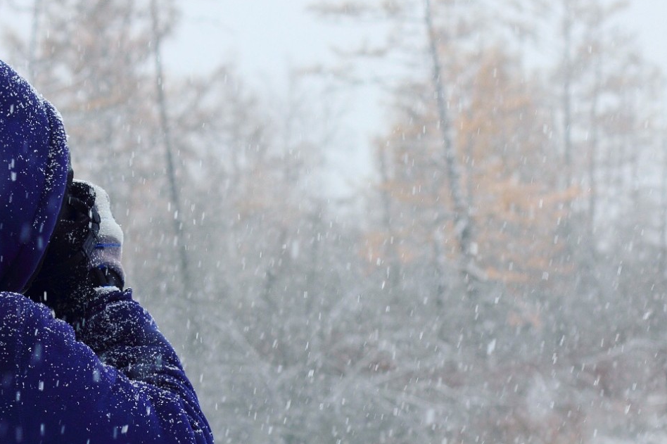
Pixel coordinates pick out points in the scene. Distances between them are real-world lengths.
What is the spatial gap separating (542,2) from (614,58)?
300cm

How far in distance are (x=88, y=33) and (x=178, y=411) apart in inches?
824

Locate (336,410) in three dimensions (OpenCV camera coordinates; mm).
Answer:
(47, 2709, 15926)

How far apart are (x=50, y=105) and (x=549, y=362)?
17921 mm

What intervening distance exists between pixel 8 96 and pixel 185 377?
429mm

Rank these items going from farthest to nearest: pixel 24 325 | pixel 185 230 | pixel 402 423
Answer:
pixel 185 230
pixel 402 423
pixel 24 325

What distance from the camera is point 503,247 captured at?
21816mm

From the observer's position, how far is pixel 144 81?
20431 mm

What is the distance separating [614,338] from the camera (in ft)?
67.2

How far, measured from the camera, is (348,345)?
58.2 feet

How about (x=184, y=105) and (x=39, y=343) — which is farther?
(x=184, y=105)

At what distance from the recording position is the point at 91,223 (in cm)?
147

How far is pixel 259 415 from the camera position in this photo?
1558 centimetres

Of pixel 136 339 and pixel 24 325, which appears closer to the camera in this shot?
pixel 24 325

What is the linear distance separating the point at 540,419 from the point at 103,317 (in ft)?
51.7

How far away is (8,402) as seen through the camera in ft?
3.95

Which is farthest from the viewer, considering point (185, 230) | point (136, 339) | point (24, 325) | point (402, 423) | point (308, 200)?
point (308, 200)

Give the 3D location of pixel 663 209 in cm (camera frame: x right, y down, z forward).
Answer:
(716, -23, 2554)

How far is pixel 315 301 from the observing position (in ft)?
61.7

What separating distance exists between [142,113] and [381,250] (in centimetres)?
527

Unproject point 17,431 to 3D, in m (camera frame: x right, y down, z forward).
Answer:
(-0.36, 0.24, 1.21)

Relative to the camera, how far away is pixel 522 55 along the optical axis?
30901 millimetres

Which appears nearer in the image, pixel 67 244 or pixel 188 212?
pixel 67 244
